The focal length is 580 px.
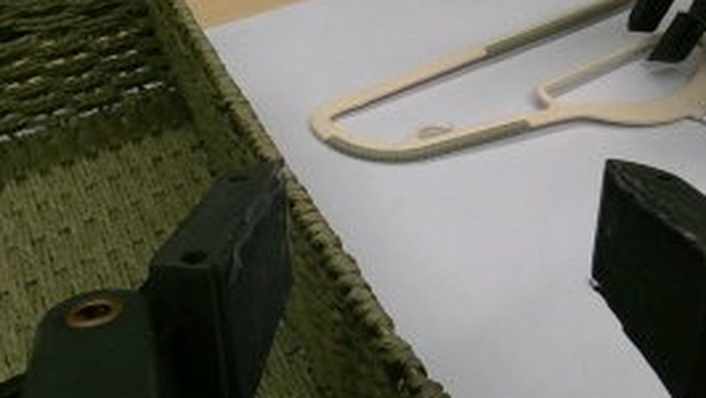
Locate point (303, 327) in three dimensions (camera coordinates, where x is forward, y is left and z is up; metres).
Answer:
(0.218, 0.018, -0.048)

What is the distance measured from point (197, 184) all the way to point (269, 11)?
0.195 meters

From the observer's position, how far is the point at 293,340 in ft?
0.828

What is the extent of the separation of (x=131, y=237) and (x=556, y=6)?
35.3cm

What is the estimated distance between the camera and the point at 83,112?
0.369m

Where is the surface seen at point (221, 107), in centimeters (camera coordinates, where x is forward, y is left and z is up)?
(19.8, 4.3, 3.1)

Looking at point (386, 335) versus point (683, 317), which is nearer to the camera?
point (683, 317)

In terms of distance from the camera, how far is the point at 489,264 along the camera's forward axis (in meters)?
0.284

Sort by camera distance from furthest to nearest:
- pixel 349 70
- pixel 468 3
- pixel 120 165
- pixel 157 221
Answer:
pixel 468 3 → pixel 349 70 → pixel 120 165 → pixel 157 221

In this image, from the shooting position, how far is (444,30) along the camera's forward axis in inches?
16.95

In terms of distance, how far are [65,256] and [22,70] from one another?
0.378 ft

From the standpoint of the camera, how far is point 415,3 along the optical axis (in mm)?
458

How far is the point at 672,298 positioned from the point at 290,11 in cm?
42.3

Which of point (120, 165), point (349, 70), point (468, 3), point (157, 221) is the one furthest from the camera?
point (468, 3)

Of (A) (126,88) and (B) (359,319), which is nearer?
(B) (359,319)

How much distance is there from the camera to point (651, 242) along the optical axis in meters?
0.084

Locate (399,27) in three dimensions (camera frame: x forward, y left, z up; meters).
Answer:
(0.436, -0.036, 0.129)

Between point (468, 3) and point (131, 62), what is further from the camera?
point (468, 3)

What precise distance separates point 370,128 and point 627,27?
0.209 metres

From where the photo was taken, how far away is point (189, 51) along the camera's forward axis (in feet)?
0.755

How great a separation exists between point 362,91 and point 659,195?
0.307 meters

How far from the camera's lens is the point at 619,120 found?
1.130 feet

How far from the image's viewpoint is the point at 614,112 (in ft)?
1.148
